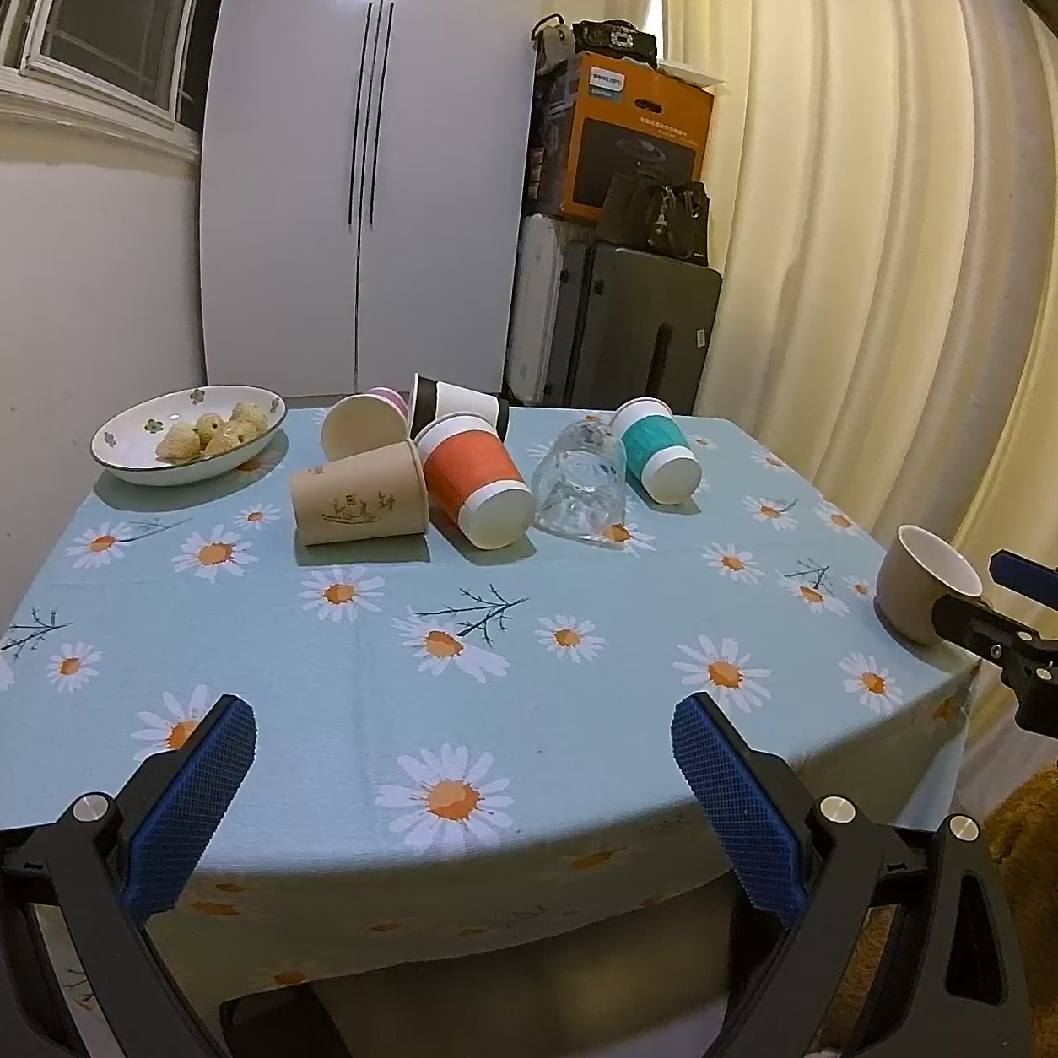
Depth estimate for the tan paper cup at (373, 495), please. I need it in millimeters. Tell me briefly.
The range from the camera to the tan paper cup at (373, 495) is 338 millimeters.

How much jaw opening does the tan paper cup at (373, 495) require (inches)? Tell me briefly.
The estimated width of the tan paper cup at (373, 495) is 2.2 inches.

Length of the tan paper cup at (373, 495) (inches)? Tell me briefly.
The actual length of the tan paper cup at (373, 495) is close to 3.5 inches.

